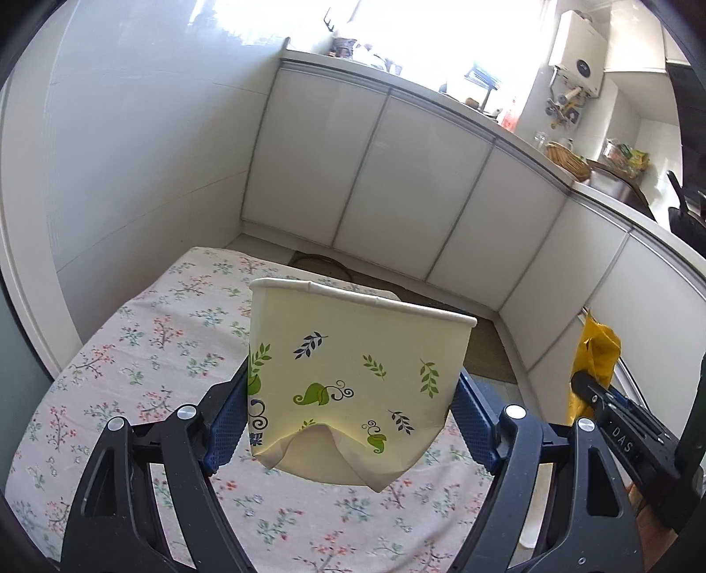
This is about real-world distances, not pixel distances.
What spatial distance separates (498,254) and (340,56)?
1.16 meters

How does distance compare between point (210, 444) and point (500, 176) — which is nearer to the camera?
point (210, 444)

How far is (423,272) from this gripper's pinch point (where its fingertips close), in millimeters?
994

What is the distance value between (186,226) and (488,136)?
1007 mm

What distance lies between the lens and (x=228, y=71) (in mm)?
472

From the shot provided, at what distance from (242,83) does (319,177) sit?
44.0cm

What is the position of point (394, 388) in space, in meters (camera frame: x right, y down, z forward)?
(0.015, 0.035, 0.090)

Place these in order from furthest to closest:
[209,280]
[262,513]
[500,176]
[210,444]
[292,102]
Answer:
[500,176], [292,102], [209,280], [262,513], [210,444]

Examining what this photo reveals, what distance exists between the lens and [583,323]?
621 millimetres

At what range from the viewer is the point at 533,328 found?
0.86 metres

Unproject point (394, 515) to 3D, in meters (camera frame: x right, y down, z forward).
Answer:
(0.046, 0.252, 0.222)

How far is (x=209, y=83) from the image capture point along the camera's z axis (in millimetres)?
436

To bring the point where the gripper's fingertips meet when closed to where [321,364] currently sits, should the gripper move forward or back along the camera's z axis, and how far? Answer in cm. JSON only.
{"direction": "back", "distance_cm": 4.2}

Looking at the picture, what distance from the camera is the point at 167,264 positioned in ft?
2.01

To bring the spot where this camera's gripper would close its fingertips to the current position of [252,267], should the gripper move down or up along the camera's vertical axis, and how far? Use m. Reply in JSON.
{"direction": "up", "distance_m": 0.073}

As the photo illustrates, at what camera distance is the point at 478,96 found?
955mm

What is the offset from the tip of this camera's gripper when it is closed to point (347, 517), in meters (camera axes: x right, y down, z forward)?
(-0.006, 0.204, 0.079)

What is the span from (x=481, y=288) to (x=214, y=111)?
116.7cm

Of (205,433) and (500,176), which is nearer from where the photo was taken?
(205,433)

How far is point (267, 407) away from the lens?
3.30 inches

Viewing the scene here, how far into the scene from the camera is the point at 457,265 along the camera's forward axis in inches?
40.89

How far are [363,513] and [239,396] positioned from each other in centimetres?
25.0

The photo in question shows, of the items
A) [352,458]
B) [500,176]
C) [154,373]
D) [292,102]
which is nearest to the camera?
[352,458]

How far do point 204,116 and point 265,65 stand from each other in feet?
1.03

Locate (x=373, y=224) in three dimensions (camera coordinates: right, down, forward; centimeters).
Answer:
(7.7, -23.8, 98.8)

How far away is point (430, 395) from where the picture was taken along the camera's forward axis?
9.1cm

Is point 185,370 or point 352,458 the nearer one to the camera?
point 352,458
